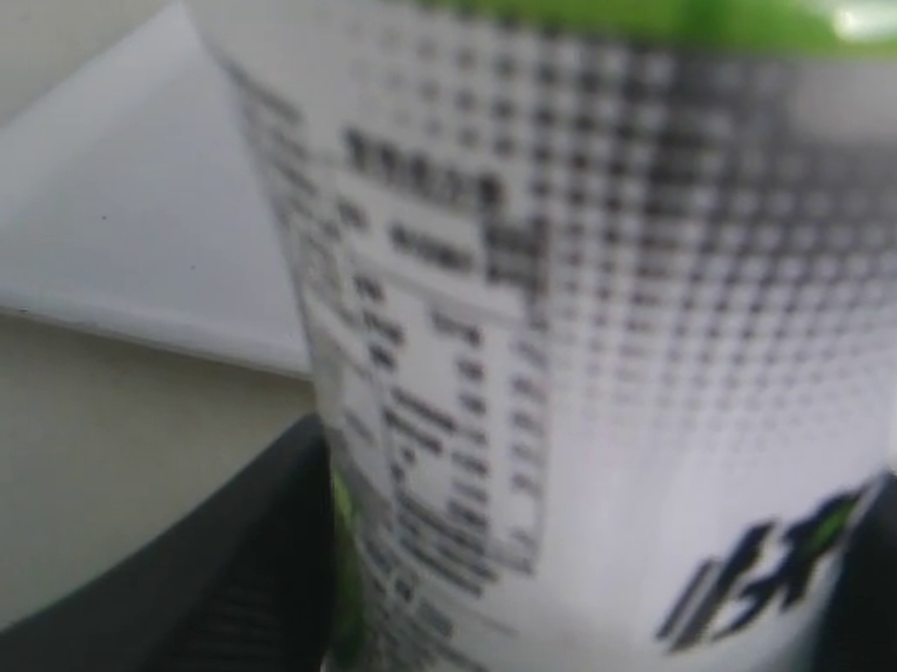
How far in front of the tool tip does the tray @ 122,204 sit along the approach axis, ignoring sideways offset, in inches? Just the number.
5.2
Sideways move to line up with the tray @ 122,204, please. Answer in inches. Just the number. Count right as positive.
-4.8
